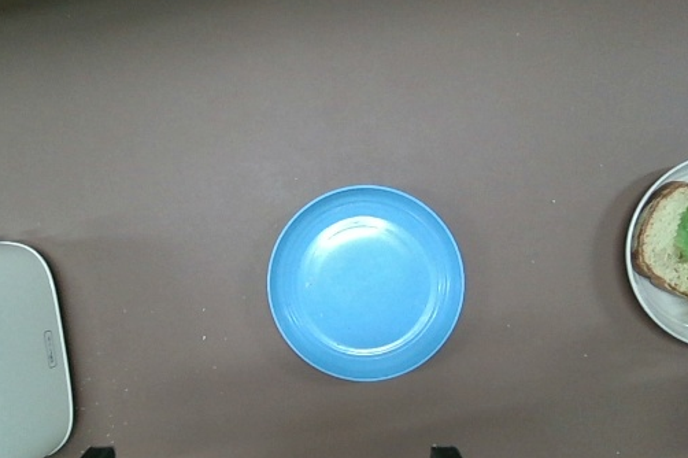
Question: If the camera swivels sideways, in which direction, left or right, does the bread slice at 658,261 get centred before it is lost?
Answer: right

Question: Drag the beige plate at 677,316 horizontally toward the nearest side edge of the frame. Which of its sides is at the back, right or left?
Answer: left

